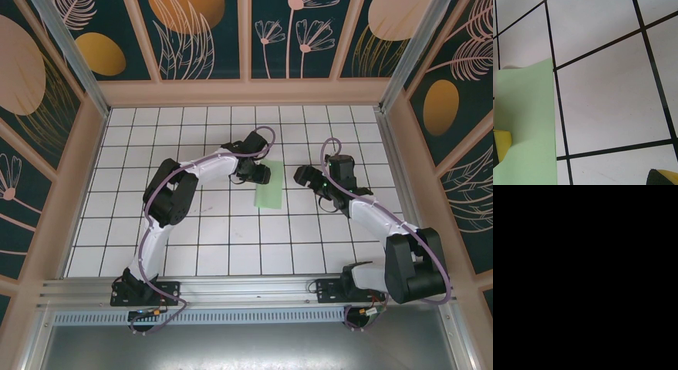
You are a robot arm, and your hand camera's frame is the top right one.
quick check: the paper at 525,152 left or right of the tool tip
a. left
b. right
a
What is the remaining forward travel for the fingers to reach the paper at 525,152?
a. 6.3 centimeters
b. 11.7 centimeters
b
